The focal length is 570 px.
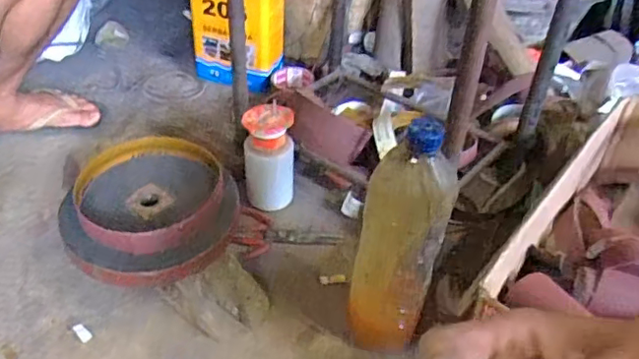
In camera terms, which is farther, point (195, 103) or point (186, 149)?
point (195, 103)

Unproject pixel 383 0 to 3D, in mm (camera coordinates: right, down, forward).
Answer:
(140, -396, 1253)

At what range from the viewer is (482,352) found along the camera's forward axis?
0.245m

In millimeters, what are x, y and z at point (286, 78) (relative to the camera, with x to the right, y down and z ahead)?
(-70, -209, 1155)

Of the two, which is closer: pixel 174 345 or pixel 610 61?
pixel 174 345

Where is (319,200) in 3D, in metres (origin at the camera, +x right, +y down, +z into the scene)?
(-0.002, 0.033, 0.932)

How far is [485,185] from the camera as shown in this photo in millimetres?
957

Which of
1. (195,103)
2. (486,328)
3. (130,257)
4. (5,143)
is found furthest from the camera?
(195,103)

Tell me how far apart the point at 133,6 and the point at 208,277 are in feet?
3.109

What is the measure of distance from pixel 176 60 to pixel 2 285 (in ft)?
2.219

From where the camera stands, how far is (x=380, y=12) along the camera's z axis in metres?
1.265

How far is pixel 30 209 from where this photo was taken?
33.86 inches

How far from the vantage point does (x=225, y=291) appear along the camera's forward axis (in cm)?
71.9

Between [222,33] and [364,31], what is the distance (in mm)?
346

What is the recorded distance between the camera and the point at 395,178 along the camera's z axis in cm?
54.4

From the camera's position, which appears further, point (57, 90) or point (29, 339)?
point (57, 90)

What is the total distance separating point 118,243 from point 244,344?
196 millimetres

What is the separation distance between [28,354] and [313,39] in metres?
0.828

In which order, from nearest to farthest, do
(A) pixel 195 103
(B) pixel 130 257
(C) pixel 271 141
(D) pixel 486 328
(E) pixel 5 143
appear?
(D) pixel 486 328 → (B) pixel 130 257 → (C) pixel 271 141 → (E) pixel 5 143 → (A) pixel 195 103

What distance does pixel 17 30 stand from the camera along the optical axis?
798 millimetres

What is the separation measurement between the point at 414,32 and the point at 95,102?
0.678 m

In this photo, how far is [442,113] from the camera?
3.463 feet

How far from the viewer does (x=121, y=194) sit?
73.0 centimetres
